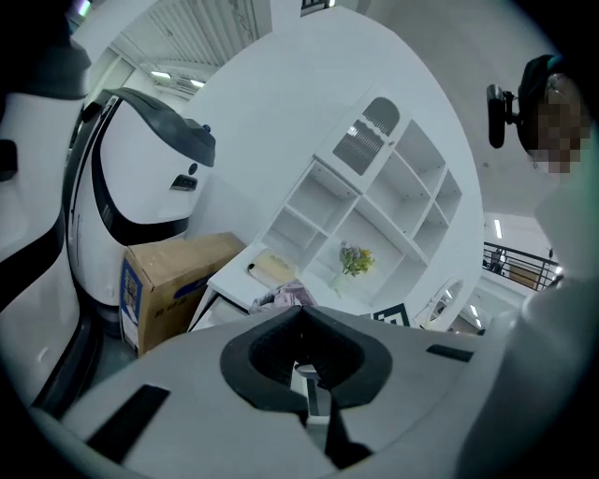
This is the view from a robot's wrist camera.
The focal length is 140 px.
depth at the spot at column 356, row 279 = 102 centimeters
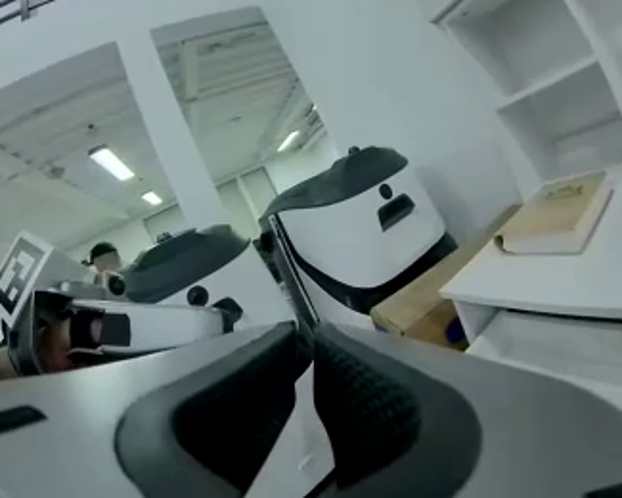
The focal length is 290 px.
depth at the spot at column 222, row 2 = 147 centimeters
